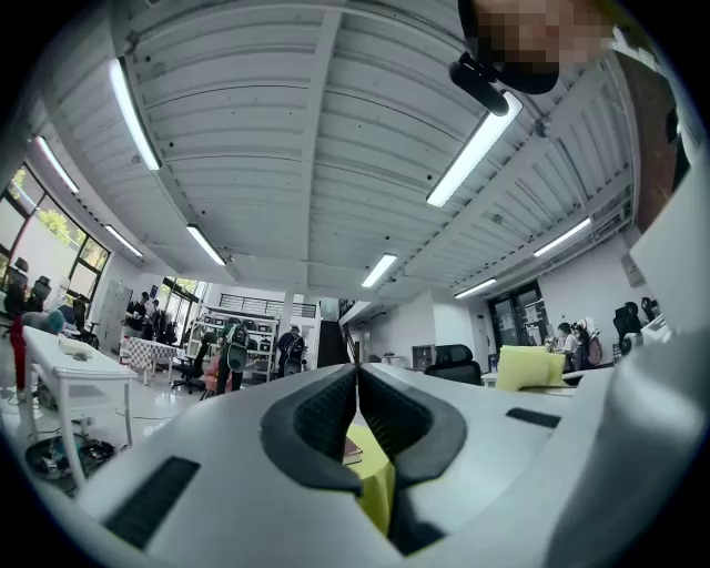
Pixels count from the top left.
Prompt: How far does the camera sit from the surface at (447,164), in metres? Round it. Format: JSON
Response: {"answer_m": 1.4}

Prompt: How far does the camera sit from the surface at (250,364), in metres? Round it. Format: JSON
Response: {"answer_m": 2.9}

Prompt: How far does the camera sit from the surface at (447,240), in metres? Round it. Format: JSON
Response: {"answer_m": 2.2}

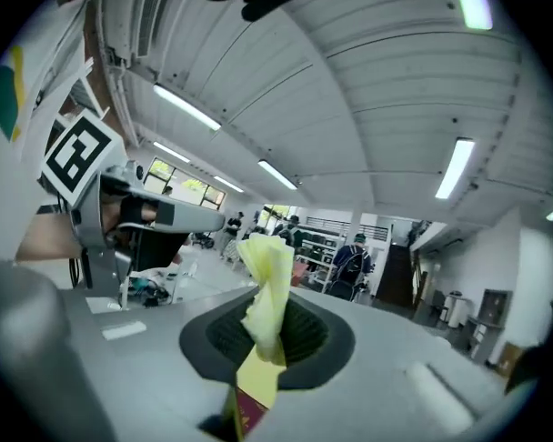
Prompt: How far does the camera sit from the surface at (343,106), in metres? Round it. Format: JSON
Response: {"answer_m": 1.1}

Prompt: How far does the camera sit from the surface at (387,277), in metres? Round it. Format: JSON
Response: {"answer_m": 3.9}

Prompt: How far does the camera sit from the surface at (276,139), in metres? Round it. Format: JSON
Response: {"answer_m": 2.2}

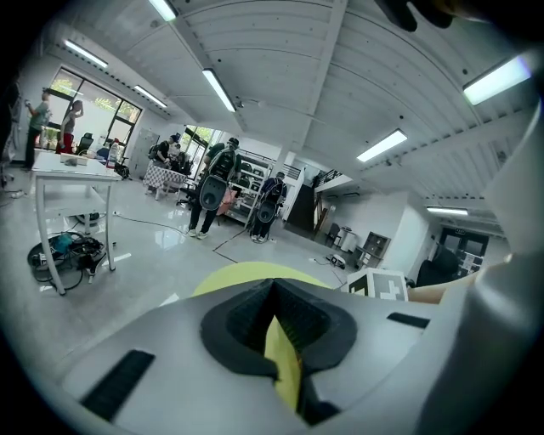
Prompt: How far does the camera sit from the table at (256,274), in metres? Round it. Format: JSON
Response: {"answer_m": 0.4}

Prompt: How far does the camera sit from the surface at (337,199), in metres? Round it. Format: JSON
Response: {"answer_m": 6.1}

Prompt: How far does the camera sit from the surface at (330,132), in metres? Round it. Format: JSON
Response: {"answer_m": 2.2}

